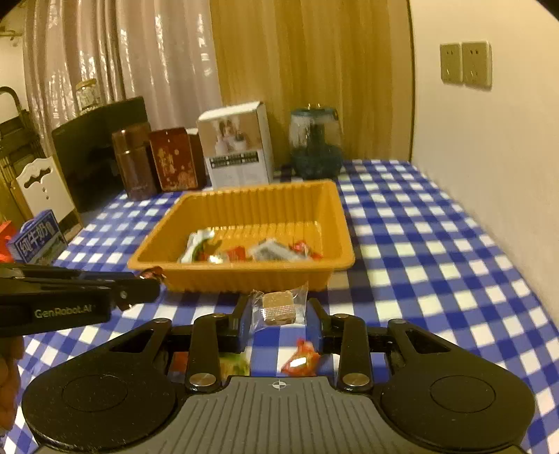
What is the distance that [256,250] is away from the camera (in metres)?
0.363

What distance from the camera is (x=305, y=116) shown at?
508 mm

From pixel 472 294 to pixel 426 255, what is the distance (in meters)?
0.095

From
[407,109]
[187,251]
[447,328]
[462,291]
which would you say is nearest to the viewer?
[447,328]

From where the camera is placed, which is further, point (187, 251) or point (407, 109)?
point (407, 109)

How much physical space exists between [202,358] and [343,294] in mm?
262

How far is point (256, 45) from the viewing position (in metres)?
0.503

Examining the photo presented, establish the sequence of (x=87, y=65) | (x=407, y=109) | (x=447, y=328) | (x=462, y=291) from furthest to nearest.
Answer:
(x=87, y=65) → (x=407, y=109) → (x=462, y=291) → (x=447, y=328)

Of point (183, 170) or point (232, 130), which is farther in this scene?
point (183, 170)

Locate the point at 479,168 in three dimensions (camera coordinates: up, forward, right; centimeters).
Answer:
(13.5, 36.1, 36.9)

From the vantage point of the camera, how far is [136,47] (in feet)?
3.567

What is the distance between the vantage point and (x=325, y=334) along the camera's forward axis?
3.60 inches

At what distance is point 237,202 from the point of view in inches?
17.45

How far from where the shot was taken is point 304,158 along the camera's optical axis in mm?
561

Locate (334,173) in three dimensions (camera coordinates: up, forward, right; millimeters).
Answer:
(158, 582, 129)

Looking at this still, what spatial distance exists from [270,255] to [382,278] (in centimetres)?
15.0

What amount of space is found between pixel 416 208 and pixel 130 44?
68.73 inches

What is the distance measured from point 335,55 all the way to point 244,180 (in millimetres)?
390

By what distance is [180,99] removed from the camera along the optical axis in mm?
1311

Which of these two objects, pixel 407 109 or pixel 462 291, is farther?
pixel 407 109

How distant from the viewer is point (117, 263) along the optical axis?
401 mm

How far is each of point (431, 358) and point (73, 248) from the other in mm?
633

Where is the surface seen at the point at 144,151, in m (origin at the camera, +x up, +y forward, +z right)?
(0.225, 0.564, -0.334)
